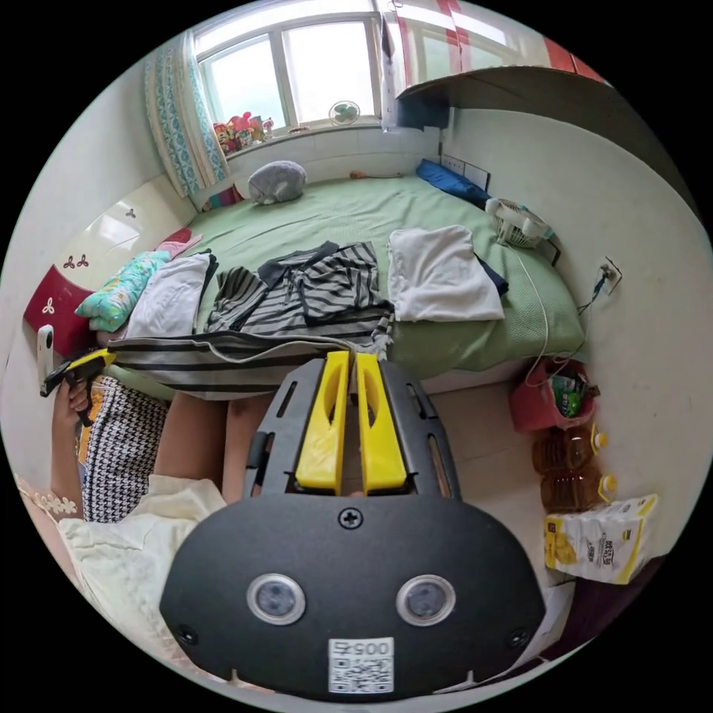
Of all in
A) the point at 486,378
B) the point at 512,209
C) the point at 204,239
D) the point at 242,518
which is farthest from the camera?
the point at 204,239

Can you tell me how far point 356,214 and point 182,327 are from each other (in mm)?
784

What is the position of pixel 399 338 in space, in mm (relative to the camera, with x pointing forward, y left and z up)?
(436, -86, 52)

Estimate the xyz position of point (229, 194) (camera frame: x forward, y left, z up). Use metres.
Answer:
(1.143, 1.054, 1.358)

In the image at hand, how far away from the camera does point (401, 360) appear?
440mm

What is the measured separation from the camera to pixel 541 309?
41.6 centimetres

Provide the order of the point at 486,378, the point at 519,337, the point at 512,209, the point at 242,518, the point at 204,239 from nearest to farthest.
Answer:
the point at 242,518, the point at 519,337, the point at 512,209, the point at 486,378, the point at 204,239

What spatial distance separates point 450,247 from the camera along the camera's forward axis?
476 mm

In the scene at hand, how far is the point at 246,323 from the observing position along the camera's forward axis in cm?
49.5

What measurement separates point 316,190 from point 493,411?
1.639 m

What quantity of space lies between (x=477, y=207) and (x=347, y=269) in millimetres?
888

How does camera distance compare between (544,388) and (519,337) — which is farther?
(544,388)

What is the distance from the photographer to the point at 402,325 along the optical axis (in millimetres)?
438

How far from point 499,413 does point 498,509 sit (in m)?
0.395

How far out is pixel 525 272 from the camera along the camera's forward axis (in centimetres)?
47.9

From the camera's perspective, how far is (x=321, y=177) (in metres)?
1.213

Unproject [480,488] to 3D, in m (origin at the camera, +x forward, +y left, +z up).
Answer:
(0.613, -0.458, -0.474)

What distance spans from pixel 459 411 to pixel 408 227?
2.415 feet

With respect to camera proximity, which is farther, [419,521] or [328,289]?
[328,289]

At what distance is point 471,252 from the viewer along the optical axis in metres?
0.475

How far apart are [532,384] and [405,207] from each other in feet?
2.911

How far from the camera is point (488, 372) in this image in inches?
27.01

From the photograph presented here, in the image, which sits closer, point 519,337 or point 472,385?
point 519,337
